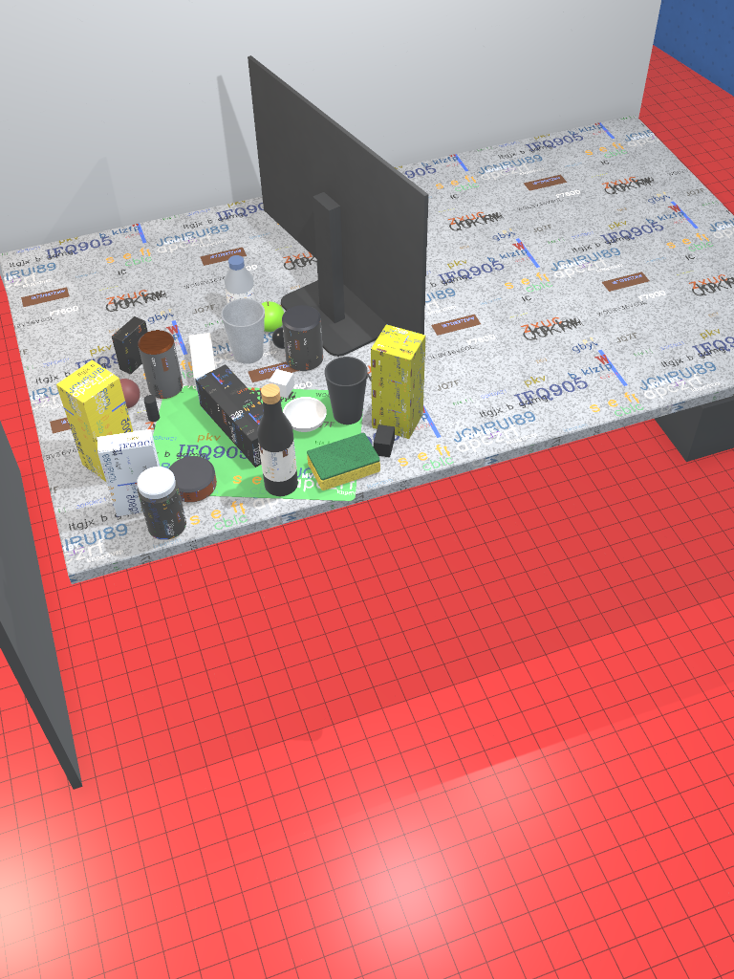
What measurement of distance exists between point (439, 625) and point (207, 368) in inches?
34.20

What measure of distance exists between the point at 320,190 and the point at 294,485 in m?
0.57

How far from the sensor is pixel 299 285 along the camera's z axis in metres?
2.27

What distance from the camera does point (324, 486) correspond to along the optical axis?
188.7cm

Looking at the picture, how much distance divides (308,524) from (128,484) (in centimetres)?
96.3

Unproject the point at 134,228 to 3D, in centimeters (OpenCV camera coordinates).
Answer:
(-52.2, -58.6, 240.8)

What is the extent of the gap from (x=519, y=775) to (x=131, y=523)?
1009mm

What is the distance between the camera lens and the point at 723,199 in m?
3.61

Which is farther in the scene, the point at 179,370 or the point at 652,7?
the point at 652,7

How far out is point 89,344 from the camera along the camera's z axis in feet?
7.08

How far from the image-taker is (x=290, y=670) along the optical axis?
2458 mm

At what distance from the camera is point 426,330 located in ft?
7.12

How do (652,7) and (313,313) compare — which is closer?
(313,313)

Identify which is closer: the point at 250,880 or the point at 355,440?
the point at 355,440

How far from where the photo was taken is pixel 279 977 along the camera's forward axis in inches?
79.83

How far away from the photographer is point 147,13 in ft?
6.85

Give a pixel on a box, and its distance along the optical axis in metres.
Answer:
(126, 467), 1.778 metres

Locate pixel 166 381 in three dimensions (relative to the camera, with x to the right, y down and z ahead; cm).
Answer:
(-37.6, -20.2, 201.7)
